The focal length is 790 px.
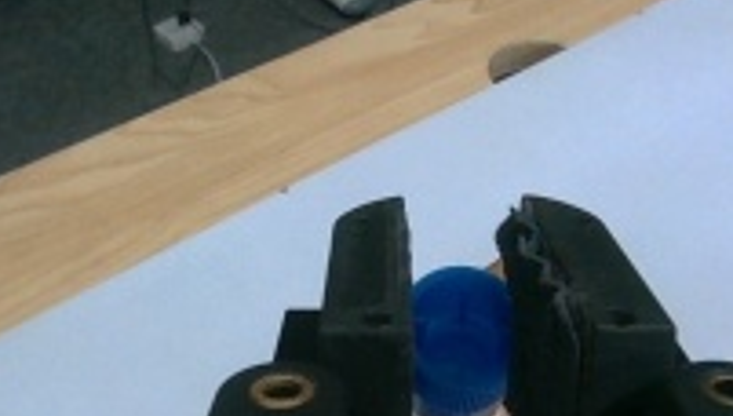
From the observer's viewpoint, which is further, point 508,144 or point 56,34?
point 56,34

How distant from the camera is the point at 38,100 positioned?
135.6 cm

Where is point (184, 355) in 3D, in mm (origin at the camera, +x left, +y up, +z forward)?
(56, -45, 242)

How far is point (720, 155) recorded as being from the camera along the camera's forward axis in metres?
0.30

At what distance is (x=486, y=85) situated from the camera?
369 mm

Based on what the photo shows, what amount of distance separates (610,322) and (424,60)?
12.88 inches

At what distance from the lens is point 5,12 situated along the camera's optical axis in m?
1.56

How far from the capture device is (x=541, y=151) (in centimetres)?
30.6

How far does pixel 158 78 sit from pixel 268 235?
3.882 ft

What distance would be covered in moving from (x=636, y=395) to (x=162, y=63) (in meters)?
1.43

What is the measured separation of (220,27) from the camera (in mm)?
1498

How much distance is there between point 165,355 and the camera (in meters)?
0.24

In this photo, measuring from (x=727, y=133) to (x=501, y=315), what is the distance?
261 mm

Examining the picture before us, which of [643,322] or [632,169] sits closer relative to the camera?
[643,322]

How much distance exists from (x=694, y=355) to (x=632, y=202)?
67mm

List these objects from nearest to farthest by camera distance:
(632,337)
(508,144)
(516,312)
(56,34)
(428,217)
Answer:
(632,337), (516,312), (428,217), (508,144), (56,34)

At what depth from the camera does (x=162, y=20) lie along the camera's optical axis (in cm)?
152.5

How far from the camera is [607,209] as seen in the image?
0.928 ft

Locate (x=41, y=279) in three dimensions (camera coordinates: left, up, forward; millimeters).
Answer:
(117, -26, 288)

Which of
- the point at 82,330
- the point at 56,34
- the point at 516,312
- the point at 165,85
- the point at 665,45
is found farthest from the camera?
the point at 56,34

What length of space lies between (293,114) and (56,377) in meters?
0.16

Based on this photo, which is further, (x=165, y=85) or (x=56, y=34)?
(x=56, y=34)

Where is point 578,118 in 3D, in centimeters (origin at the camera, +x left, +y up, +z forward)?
(-8.6, 3.6, 32.1)
